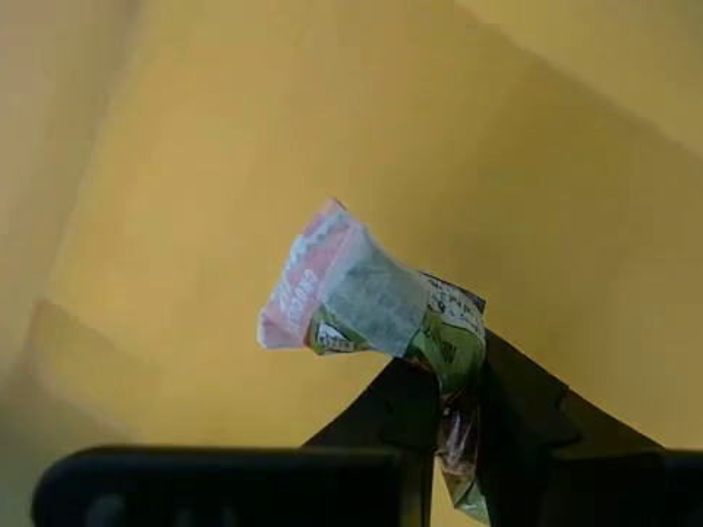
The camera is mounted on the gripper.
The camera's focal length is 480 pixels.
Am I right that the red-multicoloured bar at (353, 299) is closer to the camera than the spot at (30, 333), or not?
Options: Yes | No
Yes
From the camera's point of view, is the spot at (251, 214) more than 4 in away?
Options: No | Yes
Yes
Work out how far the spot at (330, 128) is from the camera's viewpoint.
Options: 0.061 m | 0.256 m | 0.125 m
0.125 m
